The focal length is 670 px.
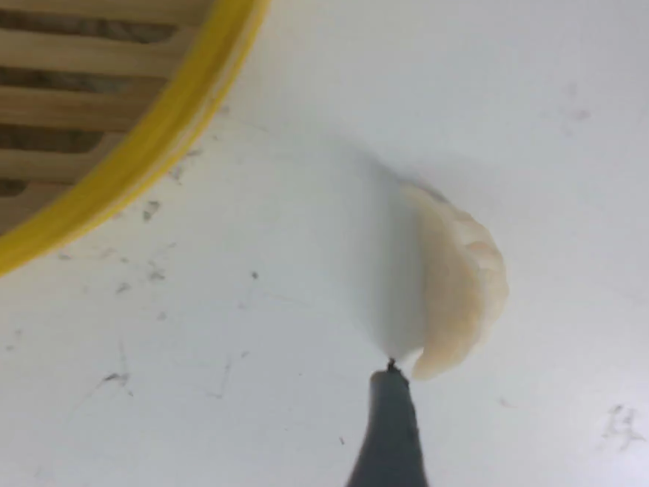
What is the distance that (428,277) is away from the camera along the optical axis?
0.675 ft

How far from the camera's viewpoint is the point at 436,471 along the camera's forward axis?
0.710 ft

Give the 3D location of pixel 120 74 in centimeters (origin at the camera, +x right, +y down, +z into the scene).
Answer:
(-4.9, -4.1, 16.1)

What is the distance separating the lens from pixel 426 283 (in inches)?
8.16

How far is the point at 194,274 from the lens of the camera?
202 mm

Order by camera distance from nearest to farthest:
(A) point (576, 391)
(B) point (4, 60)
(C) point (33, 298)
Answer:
(B) point (4, 60) → (C) point (33, 298) → (A) point (576, 391)

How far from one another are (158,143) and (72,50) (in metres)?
0.045

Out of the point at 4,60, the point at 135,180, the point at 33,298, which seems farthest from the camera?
the point at 33,298

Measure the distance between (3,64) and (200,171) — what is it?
61mm

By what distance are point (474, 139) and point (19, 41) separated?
130 mm

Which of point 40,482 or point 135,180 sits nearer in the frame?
point 135,180

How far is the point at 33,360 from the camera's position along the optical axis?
0.199 meters

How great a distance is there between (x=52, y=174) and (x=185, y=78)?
44 mm

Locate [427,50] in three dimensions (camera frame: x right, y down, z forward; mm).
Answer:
(31, -58, 205)

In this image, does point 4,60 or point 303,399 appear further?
point 303,399

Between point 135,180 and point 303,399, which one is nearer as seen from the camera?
point 135,180

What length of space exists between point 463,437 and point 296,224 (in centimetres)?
8.7

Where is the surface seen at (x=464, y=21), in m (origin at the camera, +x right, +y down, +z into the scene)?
(0.042, -0.066, 0.206)

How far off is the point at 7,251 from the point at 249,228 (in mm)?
81

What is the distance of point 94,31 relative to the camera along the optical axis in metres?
0.162

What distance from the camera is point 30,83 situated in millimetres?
163

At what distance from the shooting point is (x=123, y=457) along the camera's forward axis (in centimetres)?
20.5

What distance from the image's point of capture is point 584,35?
0.210 metres
